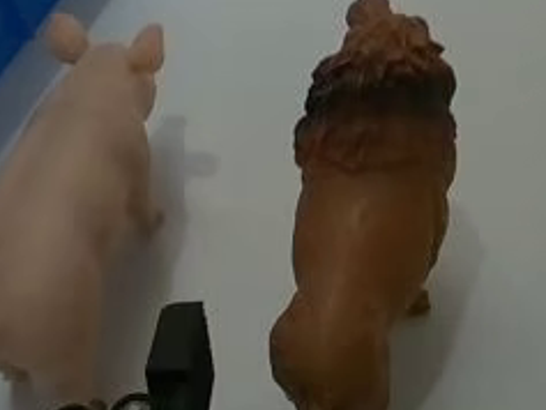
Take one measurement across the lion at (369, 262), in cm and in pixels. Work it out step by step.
Actual span: about 2.6 cm
Edges: (294, 253), (431, 270)
Span in pixels = sqrt((431 - 294)^2 + (270 - 253)^2) = 138 px
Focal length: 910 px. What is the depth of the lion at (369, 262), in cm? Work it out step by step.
Distance = focal length * actual span / span in pixels = 910 * 2.6 / 138 = 17.1 cm
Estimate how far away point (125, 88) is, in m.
0.211
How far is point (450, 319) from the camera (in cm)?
21.8
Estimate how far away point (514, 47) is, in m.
0.281
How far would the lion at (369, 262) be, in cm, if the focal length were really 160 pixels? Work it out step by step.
Distance = focal length * actual span / span in pixels = 160 * 2.6 / 138 = 3.0 cm
